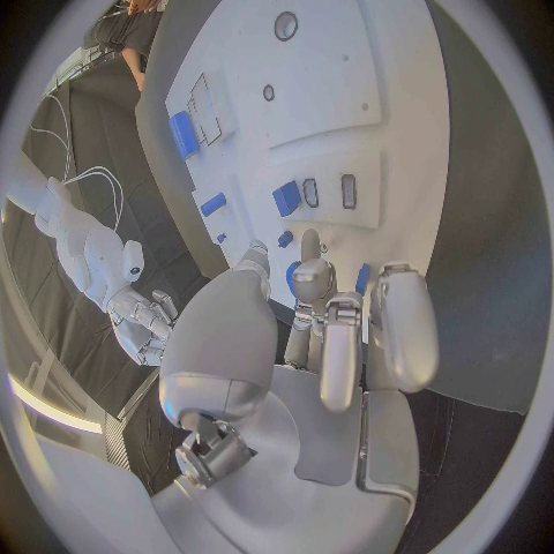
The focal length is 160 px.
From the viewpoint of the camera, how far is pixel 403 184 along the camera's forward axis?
0.291ft

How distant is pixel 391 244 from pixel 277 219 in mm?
130

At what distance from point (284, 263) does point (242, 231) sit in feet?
0.252

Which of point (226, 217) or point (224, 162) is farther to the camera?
point (226, 217)

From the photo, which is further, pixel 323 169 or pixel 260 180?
pixel 260 180

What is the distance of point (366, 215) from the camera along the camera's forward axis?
115 millimetres

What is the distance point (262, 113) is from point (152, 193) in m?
1.062

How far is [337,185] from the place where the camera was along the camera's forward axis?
0.388ft

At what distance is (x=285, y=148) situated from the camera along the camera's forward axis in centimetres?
13.4

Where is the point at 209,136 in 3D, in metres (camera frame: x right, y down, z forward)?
(-0.089, -0.143, 0.157)

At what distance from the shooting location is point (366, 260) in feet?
0.473

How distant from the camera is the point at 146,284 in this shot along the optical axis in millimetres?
792

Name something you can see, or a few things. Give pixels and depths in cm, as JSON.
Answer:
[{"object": "short blue peg", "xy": [285, 197], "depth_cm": 13.2}]

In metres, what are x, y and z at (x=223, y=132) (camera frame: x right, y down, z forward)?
(-0.066, -0.135, 0.146)

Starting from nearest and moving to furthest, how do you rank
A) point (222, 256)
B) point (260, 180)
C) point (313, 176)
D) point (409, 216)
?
point (409, 216)
point (313, 176)
point (260, 180)
point (222, 256)

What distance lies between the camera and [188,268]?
1009 millimetres

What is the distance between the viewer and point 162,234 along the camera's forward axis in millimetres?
834
